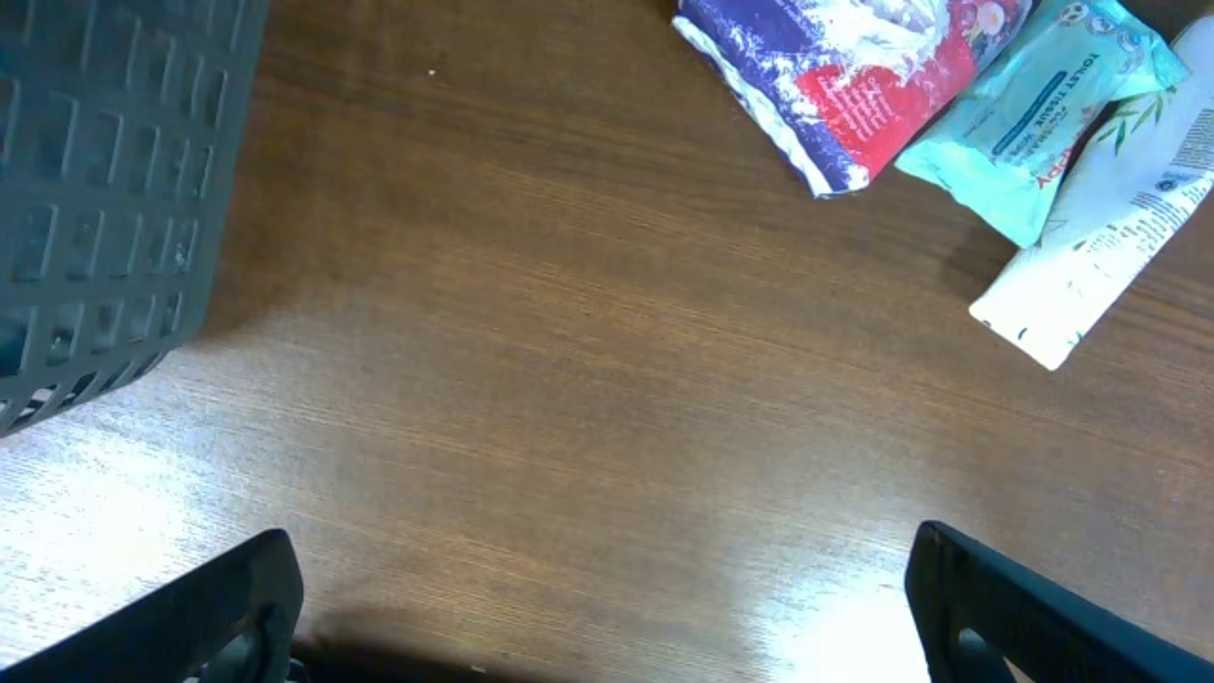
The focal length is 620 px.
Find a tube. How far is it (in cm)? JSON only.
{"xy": [1140, 181], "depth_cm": 31.7}
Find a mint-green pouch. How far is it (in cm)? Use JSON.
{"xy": [1085, 57], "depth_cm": 30.5}
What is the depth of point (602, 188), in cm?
34.8
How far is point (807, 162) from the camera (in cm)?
31.1
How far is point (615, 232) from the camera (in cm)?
35.1
